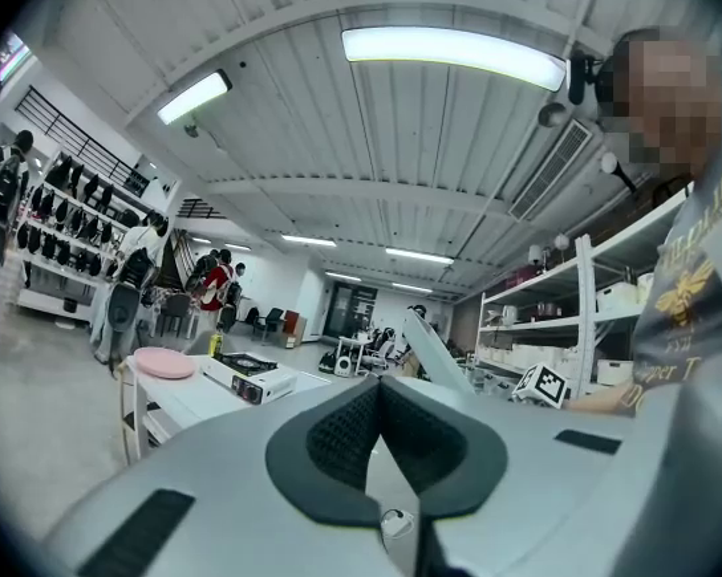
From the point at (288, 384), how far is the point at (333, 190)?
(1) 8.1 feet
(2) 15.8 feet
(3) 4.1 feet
1
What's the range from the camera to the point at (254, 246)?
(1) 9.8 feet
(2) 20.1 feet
2
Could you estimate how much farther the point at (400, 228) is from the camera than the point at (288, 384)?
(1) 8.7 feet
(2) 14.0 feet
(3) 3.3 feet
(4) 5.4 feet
1
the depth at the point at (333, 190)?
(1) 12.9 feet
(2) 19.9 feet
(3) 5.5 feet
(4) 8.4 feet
4
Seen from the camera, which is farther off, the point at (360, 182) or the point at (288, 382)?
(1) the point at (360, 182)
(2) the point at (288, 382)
1
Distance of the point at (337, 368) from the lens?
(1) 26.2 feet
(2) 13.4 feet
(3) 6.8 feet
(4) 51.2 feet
2
